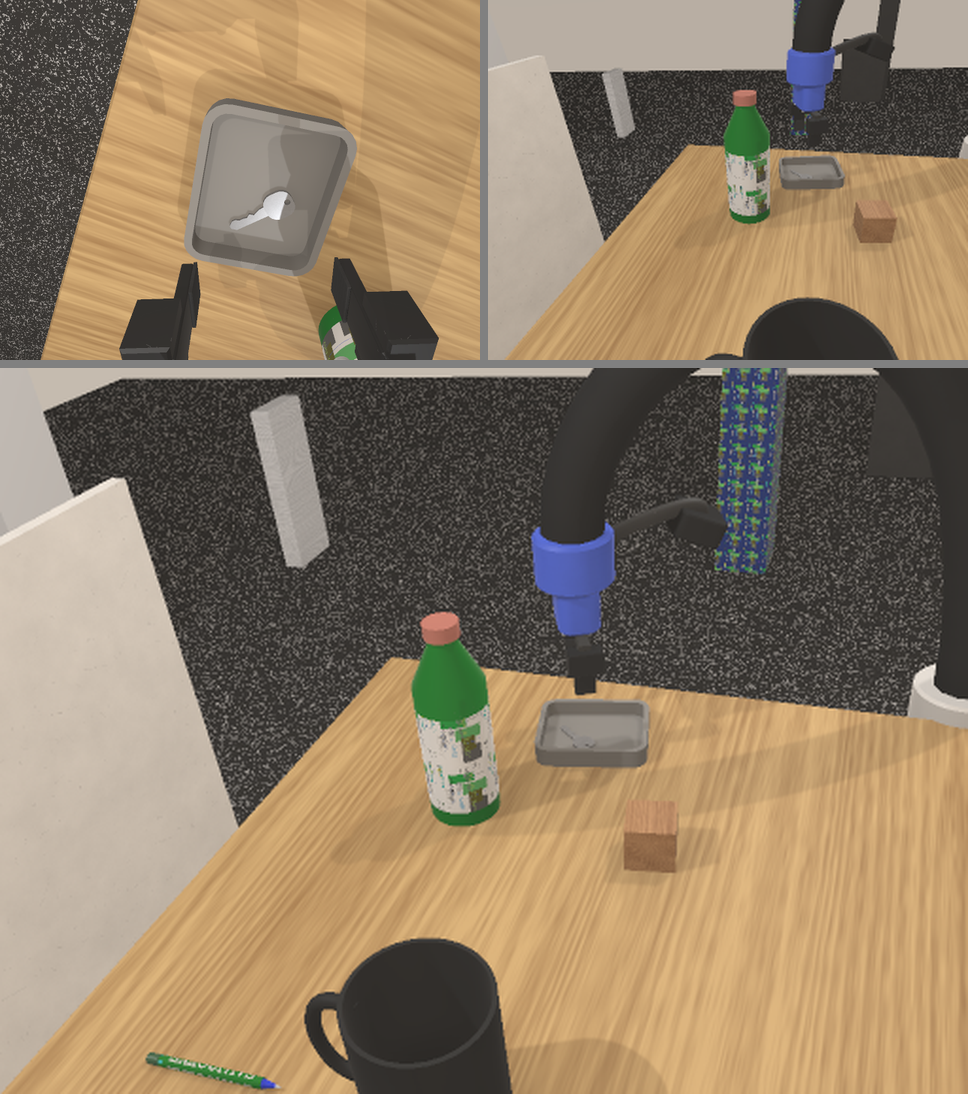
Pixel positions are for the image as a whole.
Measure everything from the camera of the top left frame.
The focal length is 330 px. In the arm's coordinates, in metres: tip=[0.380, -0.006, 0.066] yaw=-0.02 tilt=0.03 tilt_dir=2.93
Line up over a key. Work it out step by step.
Key: pixel (268, 208)
Going straight down, the gripper lands at: (259, 202)
Error right in the picture: about 0.006 m
Error up in the picture: about -0.003 m
Picture right, in the arm's axes = (cos(yaw), sin(yaw)) = (cos(-0.02), sin(-0.02)) = (1.000, -0.020)
Picture up, in the arm's axes = (-sin(yaw), cos(yaw)) = (0.020, 1.000)
Move = error right * picture right + error up * picture up = 0.006 * (1.000, -0.020) + (-0.003) * (0.020, 1.000) = (0.006, -0.003) m
Goal = tip + move = (0.380, -0.006) + (0.006, -0.003) = (0.386, -0.009) m
Length of the move = sqrt(0.006^2 + (-0.003)^2) = 0.007 m
Lined up before the move (within 0.02 m)? 0.007 < 0.02, so yes
